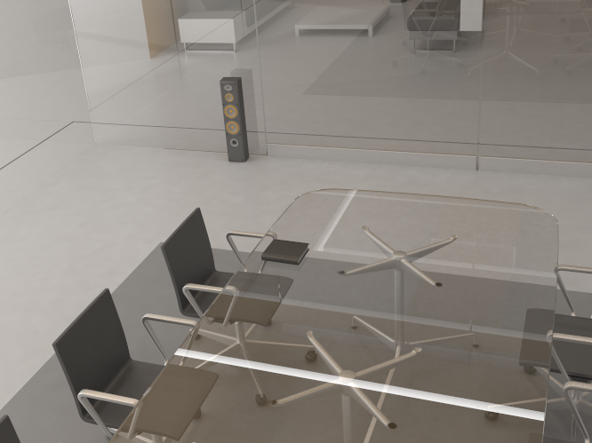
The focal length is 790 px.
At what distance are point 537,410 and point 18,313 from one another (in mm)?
3224

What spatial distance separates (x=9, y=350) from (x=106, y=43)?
3.22 metres

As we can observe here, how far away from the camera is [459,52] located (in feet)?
18.9

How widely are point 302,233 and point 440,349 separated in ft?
3.59

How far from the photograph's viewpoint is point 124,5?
6.45m

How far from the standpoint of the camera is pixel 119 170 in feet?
21.7

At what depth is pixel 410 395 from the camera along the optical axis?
9.21ft

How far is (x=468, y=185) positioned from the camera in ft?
19.4

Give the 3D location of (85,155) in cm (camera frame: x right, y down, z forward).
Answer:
(-189, -59, 697)

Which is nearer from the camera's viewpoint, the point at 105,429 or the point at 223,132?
the point at 105,429

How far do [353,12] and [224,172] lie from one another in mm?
1624

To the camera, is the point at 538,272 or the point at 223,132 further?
the point at 223,132

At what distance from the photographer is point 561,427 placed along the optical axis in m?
3.65

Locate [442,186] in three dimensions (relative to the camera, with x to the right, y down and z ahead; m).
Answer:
(1.07, -0.26, 5.92)

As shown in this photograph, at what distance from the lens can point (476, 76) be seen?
5.81m

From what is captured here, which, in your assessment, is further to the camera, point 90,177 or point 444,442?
point 90,177

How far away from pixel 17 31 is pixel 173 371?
4.05 m

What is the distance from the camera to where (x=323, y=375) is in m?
2.93

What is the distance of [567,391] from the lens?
2.95 meters

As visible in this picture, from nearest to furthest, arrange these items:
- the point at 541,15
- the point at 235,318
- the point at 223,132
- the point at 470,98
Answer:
the point at 235,318 < the point at 541,15 < the point at 470,98 < the point at 223,132

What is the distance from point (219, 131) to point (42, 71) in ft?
5.10

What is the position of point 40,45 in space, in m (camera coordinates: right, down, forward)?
(-2.09, -1.44, 6.31)

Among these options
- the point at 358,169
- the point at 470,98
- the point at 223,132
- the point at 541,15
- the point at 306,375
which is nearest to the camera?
the point at 306,375
